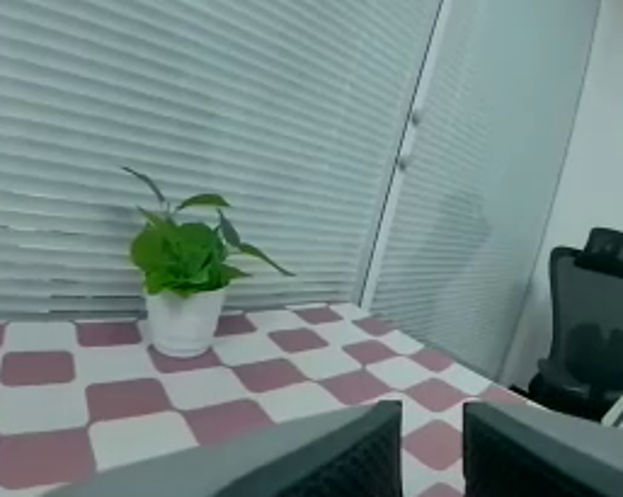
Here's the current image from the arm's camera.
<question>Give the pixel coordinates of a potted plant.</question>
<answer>column 185, row 282</answer>
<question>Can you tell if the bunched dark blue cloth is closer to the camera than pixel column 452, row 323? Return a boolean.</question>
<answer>I can't spot any bunched dark blue cloth.</answer>
